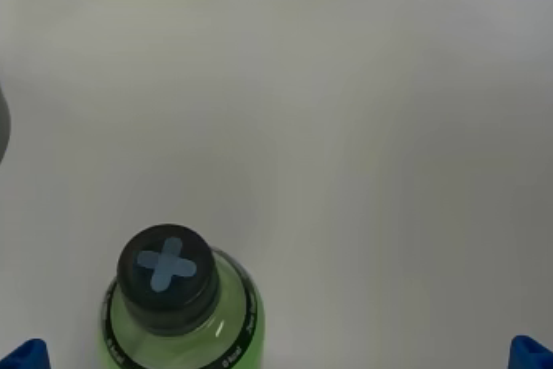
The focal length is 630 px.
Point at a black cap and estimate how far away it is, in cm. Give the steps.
Position in the image: (165, 278)
Endpoints: (151, 227), (186, 332)
Size in the image = sqrt((186 - 151)^2 + (332 - 227)^2) = 111 px
Real size ≈ 3.4 cm
Distance from the camera = focal length * real size / size in the image = 630 * 3.4 / 111 = 19.3 cm
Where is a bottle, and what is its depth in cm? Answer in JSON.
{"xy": [183, 328], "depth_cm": 19.7}
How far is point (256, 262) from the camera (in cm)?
41.5
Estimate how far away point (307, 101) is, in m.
0.485
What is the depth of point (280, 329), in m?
0.393
